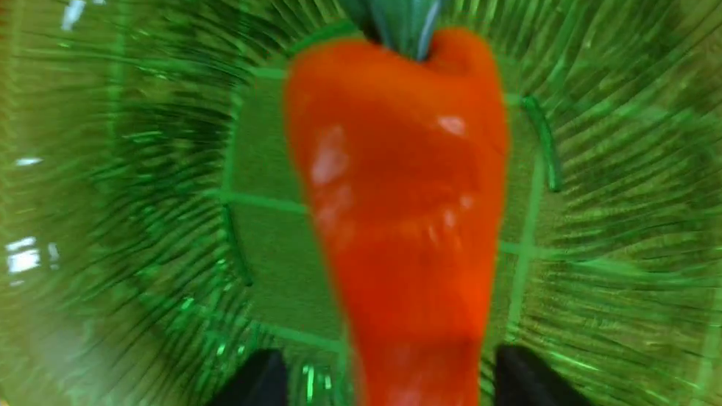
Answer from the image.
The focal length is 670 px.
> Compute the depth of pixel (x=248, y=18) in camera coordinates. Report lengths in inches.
Depth: 7.8 in.
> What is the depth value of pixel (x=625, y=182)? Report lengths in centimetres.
Close to 17.0 cm.
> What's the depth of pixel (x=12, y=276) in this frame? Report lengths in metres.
0.208 m.
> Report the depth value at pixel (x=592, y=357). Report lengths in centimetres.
17.7 cm, roughly.
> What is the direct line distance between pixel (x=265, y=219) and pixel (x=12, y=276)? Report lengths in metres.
~0.080 m
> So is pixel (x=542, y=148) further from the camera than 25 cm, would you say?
No.
